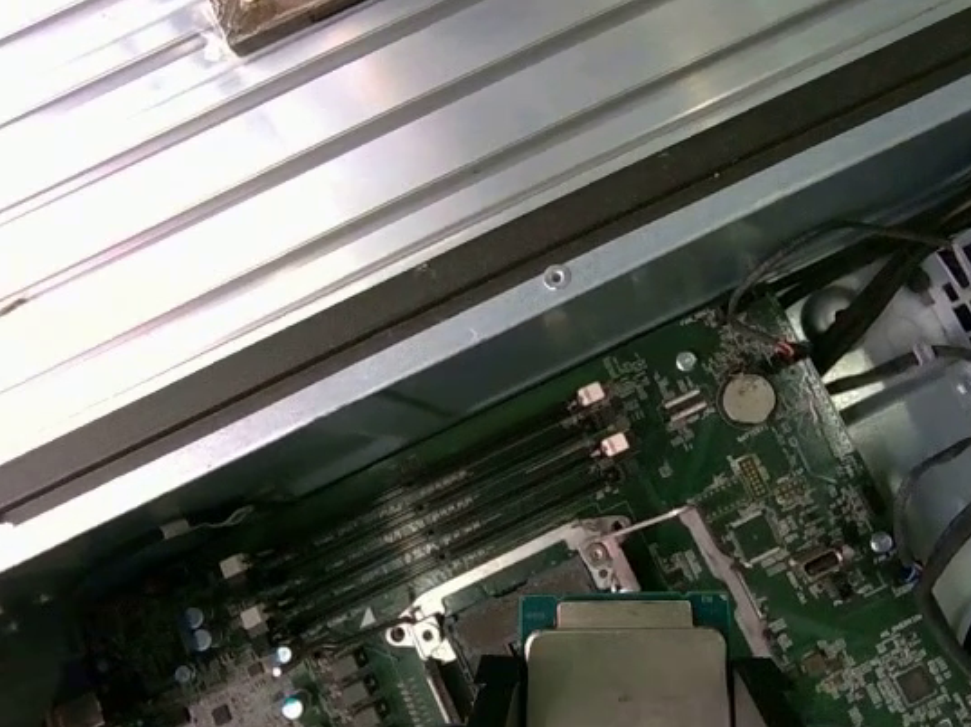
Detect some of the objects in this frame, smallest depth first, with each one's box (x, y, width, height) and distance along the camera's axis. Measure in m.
black cable: [725, 221, 224, 101], 0.242 m
black memory slot: [275, 474, 327, 161], 0.274 m

